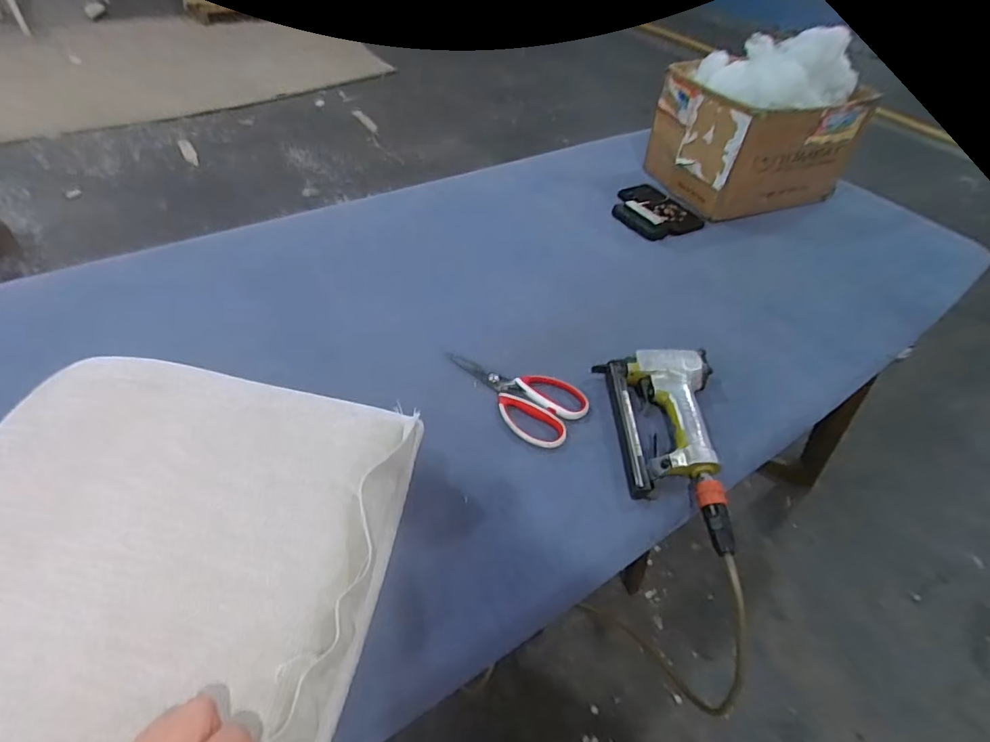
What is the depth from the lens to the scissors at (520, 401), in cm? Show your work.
Edges: (445, 356), (590, 404)
True span across the view ≈ 18.5 cm
Span in the image = √((590 − 445)² + (404 − 356)²) = 153 px
Focal length ≈ 520 px
Distance = focal length × true span ÷ span in the image = 520 × 18.5 ÷ 153 = 62.9 cm
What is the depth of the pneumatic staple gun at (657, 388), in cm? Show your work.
Edges: (650, 349), (690, 479)
True span across the view ≈ 15.9 cm
Span in the image = √((690 − 650)² + (479 − 349)²) = 136 px
Distance = focal length × true span ÷ span in the image = 520 × 15.9 ÷ 136 = 60.8 cm
